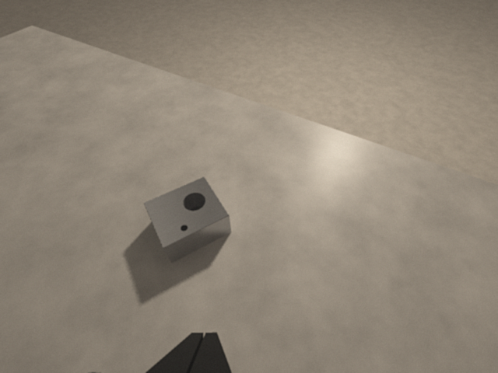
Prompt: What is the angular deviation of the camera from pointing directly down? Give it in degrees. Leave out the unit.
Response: 38

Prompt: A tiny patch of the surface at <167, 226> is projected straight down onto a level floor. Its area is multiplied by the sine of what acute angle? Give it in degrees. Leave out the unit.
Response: 90

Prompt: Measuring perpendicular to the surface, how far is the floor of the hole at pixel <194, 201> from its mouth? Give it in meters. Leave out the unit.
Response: 0.03

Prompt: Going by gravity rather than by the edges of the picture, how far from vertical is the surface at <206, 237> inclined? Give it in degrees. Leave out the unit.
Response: 0

